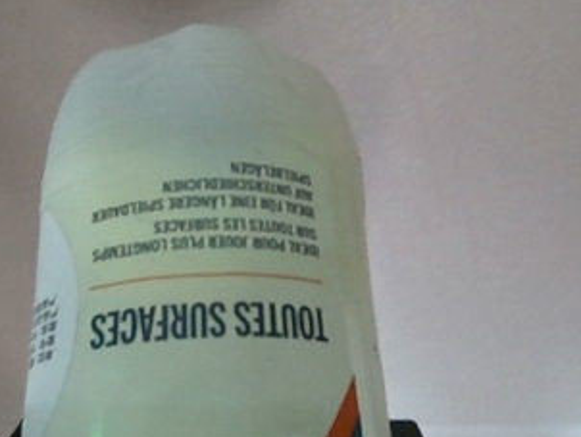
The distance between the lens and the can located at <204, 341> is 5 in.
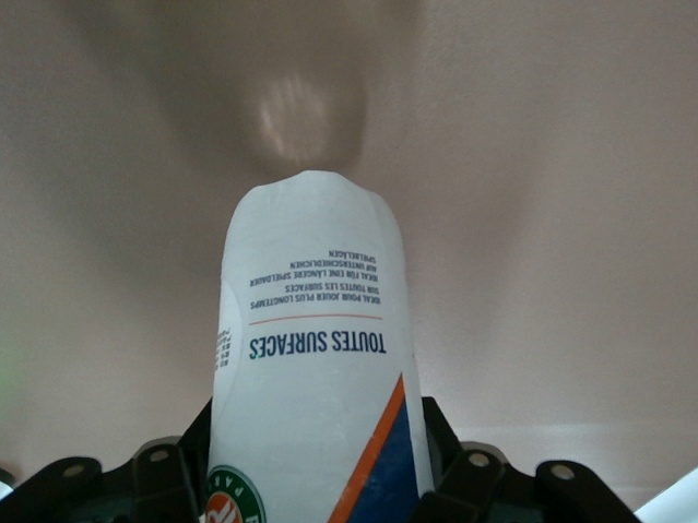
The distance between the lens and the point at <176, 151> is 9 in.
